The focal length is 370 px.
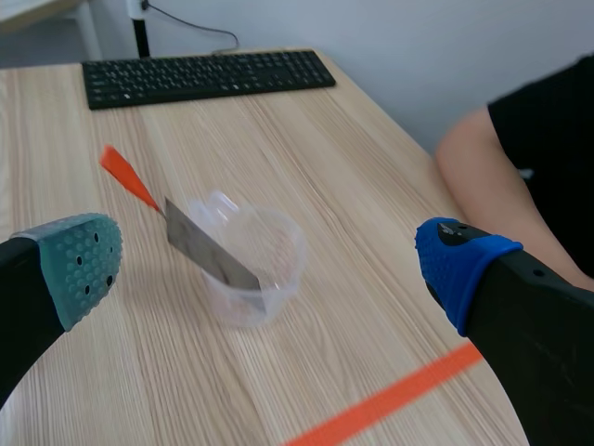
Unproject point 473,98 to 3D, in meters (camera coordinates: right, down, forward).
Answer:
(0.357, -0.257, 0.753)

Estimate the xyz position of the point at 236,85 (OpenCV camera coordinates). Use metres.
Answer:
(-0.112, -0.226, 0.607)

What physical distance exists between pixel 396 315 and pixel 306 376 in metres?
0.12

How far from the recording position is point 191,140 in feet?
1.70

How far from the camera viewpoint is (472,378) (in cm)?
34.6

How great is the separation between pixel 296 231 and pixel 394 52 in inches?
22.55

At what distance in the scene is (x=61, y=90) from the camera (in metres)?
0.55

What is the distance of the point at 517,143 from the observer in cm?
47.5

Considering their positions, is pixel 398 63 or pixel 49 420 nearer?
pixel 49 420

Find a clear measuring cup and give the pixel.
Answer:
[277,253]

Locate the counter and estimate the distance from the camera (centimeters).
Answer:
[307,158], 52.8 centimeters

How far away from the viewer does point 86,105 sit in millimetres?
533

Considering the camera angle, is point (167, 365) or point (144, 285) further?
point (144, 285)

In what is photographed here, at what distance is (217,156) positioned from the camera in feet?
1.65

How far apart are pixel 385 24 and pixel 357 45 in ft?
0.22

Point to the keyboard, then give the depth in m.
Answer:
(205, 69), 0.621 m

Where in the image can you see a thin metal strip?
(211, 251)

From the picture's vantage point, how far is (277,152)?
52.8 centimetres

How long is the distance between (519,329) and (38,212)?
468 mm

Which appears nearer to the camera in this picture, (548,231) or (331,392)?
(331,392)

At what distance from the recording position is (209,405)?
0.977 feet
